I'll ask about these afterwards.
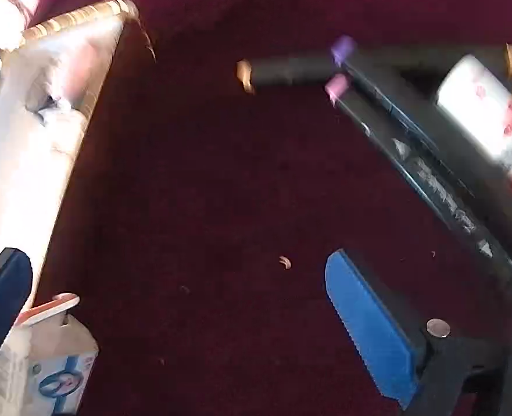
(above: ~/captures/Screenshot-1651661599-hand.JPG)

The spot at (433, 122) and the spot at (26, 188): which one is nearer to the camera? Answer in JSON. {"estimate": "spot at (433, 122)"}
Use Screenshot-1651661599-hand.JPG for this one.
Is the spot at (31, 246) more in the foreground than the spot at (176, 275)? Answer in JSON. {"estimate": false}
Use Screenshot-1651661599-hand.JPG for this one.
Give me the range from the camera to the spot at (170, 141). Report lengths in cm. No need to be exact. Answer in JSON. {"estimate_cm": 21}
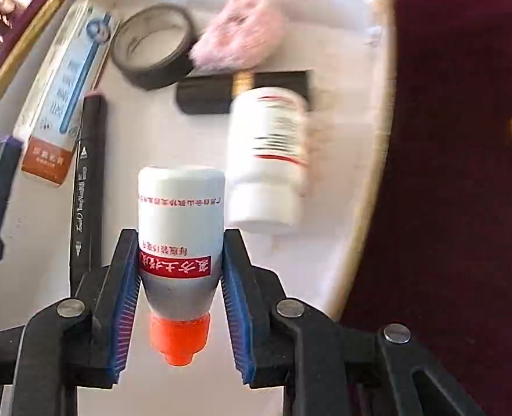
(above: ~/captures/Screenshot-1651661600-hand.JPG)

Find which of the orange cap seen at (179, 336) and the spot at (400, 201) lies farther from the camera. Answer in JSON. {"estimate": "spot at (400, 201)"}
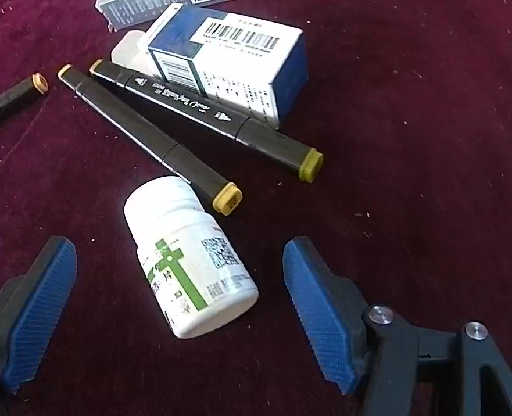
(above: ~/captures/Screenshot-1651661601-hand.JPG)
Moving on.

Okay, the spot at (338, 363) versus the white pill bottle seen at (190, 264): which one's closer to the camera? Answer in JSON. {"estimate": "spot at (338, 363)"}
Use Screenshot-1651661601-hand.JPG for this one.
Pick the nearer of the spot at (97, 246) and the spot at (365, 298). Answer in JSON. {"estimate": "spot at (365, 298)"}
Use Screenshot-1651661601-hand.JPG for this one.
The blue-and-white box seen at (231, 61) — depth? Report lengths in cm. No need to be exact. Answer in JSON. {"estimate_cm": 14}
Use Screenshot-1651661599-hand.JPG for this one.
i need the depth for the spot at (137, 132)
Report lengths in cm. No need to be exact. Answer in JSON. {"estimate_cm": 23}
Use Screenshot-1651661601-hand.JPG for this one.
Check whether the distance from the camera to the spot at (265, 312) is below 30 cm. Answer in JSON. {"estimate": true}
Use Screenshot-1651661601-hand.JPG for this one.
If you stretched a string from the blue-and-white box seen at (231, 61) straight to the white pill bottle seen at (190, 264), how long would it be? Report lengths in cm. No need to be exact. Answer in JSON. {"estimate_cm": 8}
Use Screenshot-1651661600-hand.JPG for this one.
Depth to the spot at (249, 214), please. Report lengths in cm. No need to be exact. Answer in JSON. {"estimate_cm": 15}
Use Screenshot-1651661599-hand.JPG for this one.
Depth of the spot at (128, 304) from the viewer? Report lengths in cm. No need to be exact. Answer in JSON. {"estimate_cm": 20}
